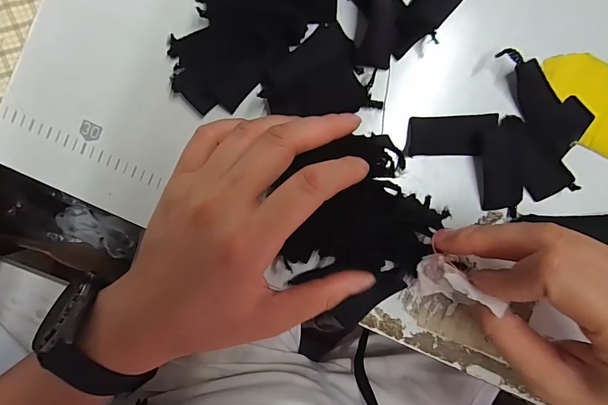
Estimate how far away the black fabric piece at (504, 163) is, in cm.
20.9
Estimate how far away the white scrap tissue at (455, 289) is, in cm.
17.7
